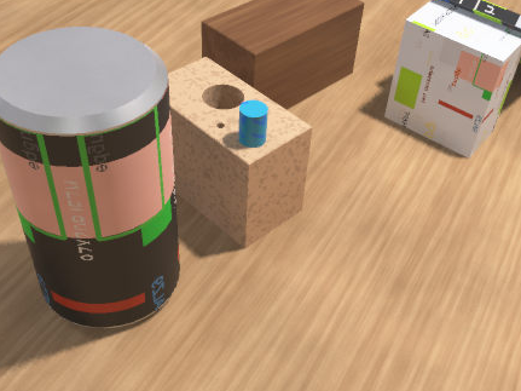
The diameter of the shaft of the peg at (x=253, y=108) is 1.3 cm.
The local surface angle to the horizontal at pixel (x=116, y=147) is 90 deg.
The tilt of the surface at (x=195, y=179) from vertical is 0 deg.
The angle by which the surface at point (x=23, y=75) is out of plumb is 90 deg.
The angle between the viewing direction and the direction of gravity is 46 deg.
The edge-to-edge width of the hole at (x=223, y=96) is 2.2 cm.
